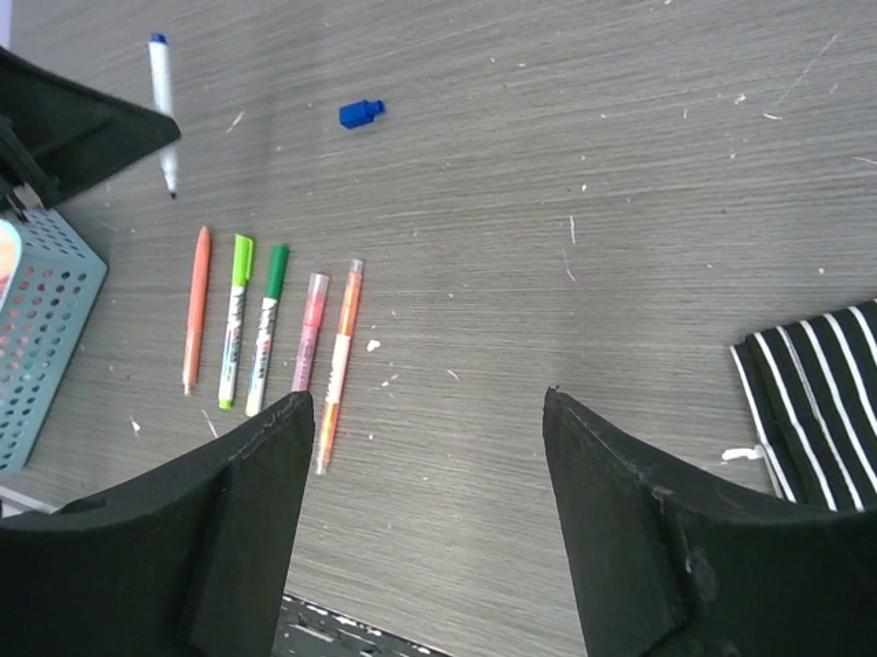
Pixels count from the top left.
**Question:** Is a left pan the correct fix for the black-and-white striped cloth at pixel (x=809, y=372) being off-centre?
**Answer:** no

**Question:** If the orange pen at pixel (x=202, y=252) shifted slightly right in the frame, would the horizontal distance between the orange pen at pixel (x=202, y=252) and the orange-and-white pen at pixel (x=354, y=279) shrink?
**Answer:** yes

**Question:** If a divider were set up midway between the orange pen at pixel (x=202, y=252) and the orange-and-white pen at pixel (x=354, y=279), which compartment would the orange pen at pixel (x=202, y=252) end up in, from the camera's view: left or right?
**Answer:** left

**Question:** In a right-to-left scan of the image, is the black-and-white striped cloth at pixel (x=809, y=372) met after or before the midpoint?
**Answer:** before

